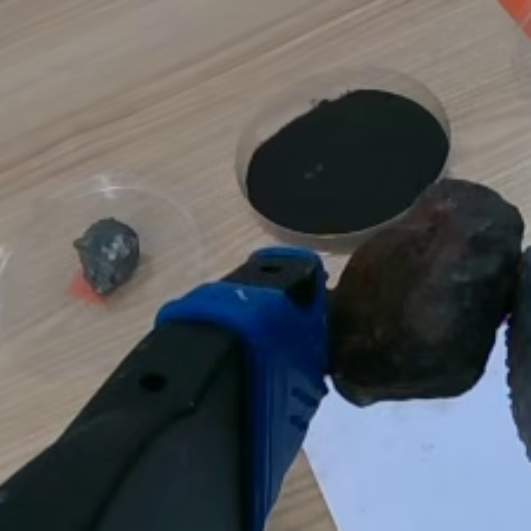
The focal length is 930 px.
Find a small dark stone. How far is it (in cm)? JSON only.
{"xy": [418, 307], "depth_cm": 14.1}
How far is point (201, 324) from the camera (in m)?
0.120
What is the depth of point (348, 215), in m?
0.367
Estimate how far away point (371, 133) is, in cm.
38.8
